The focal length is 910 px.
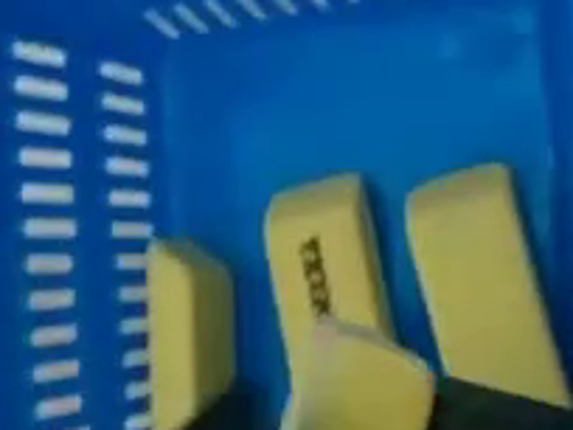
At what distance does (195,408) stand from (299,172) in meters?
0.06

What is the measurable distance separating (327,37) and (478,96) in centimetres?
3.5

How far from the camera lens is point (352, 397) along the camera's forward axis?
0.10 m

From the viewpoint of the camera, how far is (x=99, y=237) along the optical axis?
0.19 m

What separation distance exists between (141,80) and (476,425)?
0.448 ft

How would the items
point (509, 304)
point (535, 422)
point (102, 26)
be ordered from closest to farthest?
point (535, 422)
point (509, 304)
point (102, 26)

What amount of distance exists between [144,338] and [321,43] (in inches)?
2.92

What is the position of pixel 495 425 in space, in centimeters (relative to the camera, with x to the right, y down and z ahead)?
(2.0, 2.1, 8.8)

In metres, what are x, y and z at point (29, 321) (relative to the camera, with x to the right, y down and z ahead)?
(-0.049, 0.020, 0.170)

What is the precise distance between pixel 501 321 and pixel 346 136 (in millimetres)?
52

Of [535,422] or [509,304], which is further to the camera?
[509,304]

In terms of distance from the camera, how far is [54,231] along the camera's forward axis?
179 mm

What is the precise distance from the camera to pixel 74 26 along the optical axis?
18.7 centimetres

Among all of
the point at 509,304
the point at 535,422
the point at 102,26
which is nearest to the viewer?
the point at 535,422

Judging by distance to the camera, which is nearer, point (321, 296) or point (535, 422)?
point (535, 422)

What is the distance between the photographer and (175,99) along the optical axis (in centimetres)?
21.0

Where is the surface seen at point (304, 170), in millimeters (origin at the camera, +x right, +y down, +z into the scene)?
(4, -10, 199)

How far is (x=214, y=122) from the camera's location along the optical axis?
20.7 cm

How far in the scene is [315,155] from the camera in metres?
0.20

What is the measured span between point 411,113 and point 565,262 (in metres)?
0.04

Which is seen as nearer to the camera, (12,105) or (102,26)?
(12,105)

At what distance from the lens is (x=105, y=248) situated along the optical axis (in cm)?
19.0

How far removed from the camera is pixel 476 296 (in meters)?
0.17
